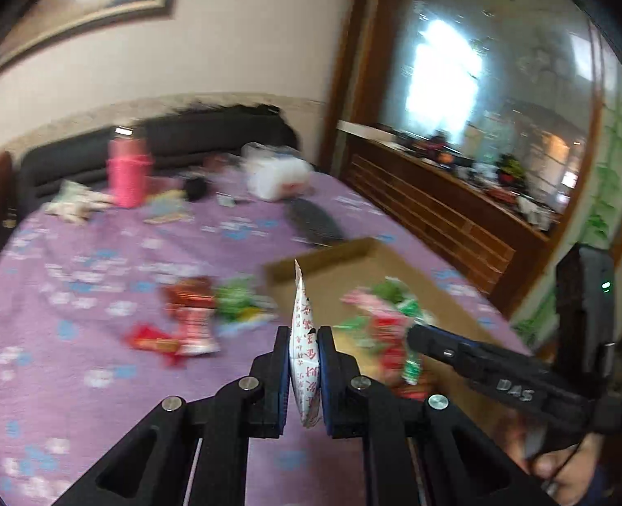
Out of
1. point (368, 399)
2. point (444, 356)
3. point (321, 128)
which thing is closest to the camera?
point (368, 399)

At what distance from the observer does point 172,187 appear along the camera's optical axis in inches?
19.54

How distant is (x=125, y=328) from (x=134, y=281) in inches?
3.01

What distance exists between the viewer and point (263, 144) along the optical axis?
141.9 centimetres

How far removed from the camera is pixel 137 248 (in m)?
0.324

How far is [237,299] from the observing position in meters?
0.255

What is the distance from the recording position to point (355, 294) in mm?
321

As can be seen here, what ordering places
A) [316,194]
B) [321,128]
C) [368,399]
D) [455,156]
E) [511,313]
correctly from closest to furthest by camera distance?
[368,399], [316,194], [511,313], [455,156], [321,128]

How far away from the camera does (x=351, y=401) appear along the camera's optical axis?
0.071 m

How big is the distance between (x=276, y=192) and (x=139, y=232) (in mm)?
278

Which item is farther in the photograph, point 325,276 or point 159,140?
point 159,140

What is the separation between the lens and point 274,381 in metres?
0.079

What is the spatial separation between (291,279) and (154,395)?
220 mm

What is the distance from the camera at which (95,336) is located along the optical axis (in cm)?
19.4

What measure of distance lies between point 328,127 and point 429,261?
1.431 m

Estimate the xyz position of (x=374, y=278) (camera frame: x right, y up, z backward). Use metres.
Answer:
(0.096, -0.038, -0.376)

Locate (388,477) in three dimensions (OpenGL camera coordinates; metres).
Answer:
(0.019, -0.051, -0.039)

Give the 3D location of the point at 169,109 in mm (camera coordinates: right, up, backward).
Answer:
(-864, 905, -1195)

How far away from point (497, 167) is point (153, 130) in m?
1.670

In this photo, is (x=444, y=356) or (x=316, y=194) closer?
(x=444, y=356)

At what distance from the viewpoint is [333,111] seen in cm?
149.7

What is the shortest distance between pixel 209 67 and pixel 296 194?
1.347m

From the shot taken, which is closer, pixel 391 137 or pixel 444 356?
pixel 444 356
